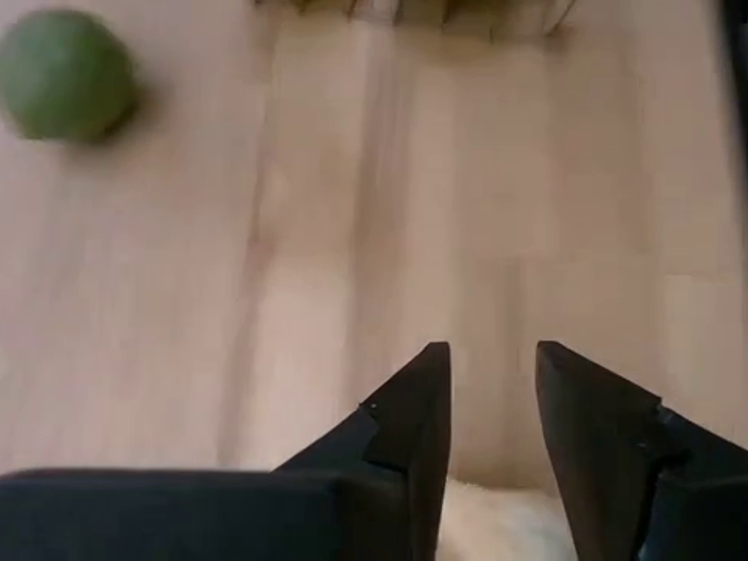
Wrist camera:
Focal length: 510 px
The green lime-looking fruit at pixel (x=61, y=66) is at a depth of 21.4 centimetres.
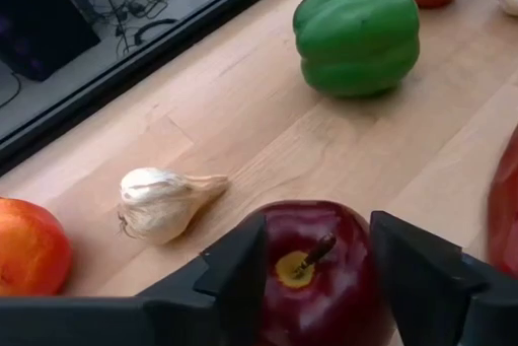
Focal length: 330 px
The green pepper at pixel (x=355, y=22) is at a depth of 20.1 centimetres.
